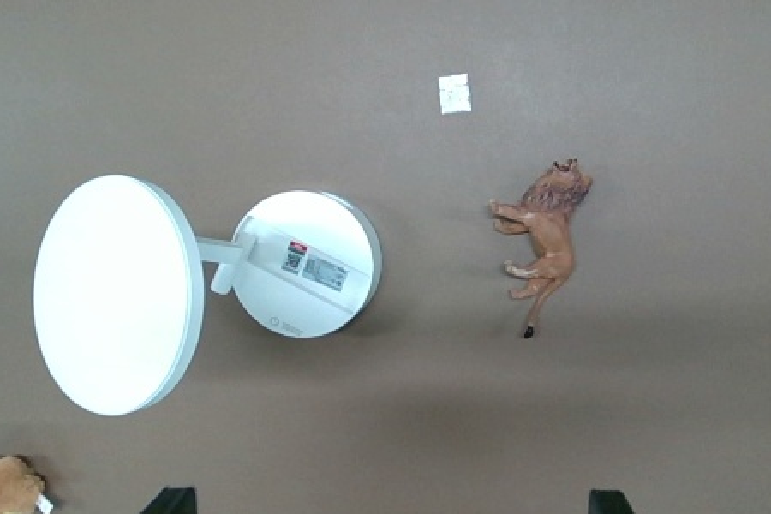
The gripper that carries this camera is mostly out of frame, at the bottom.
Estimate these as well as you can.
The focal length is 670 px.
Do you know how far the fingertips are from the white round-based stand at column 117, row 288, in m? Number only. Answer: 0.217
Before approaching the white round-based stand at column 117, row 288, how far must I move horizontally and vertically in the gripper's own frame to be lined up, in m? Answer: 0.144 to the left / 0.032 up
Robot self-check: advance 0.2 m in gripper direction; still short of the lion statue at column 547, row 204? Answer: yes
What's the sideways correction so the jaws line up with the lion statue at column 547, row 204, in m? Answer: 0.095 to the right
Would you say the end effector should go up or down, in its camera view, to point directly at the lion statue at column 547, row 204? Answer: up
